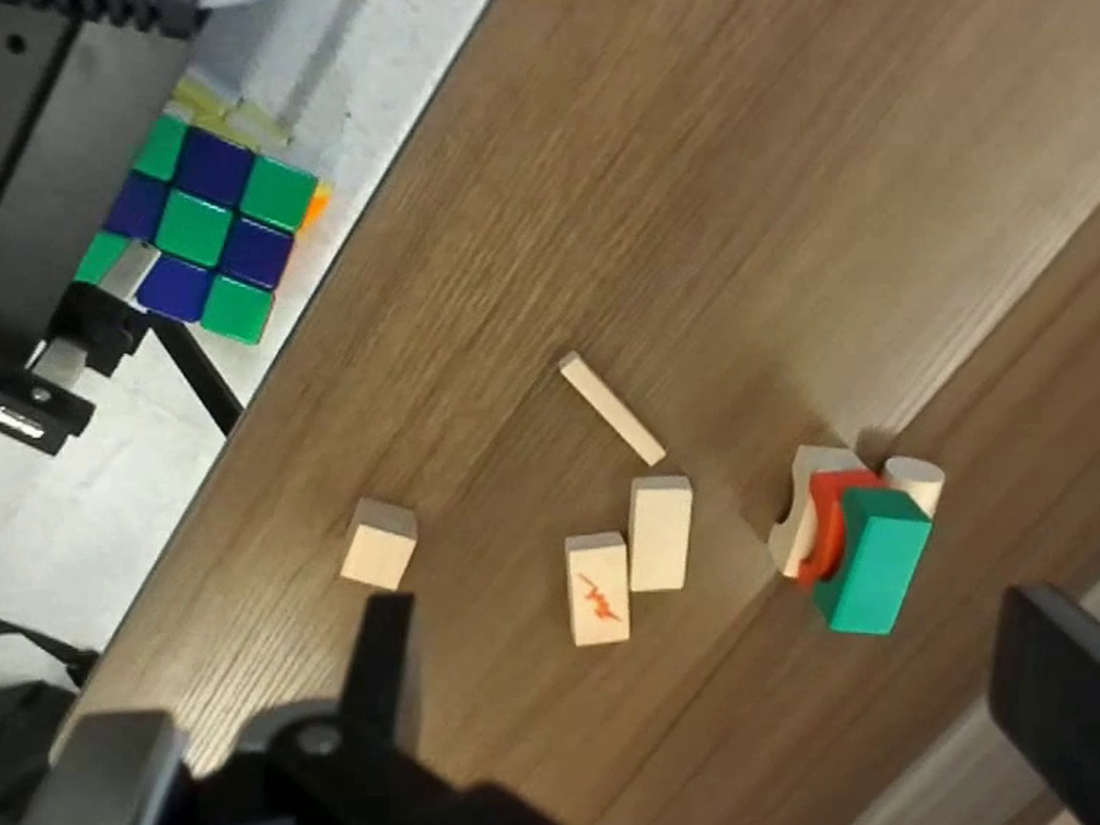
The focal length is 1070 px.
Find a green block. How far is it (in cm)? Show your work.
Position in the image: (888, 524)
Edges: (850, 632), (893, 490)
Span in pixels = √((893 - 850)² + (632 - 490)²) = 148 px
Real span ≈ 6.7 cm
Depth = focal length × real span / span in pixels = 1070 × 6.7 / 148 = 48.4 cm
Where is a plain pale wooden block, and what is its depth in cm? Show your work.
Position in the image: (384, 531)
Edges: (369, 583), (391, 505)
Span in pixels = √((391 - 369)² + (583 - 505)²) = 81 px
Real span ≈ 3.9 cm
Depth = focal length × real span / span in pixels = 1070 × 3.9 / 81 = 51.5 cm
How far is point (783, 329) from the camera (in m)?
0.510
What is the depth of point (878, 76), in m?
0.458
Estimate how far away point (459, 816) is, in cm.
9.3
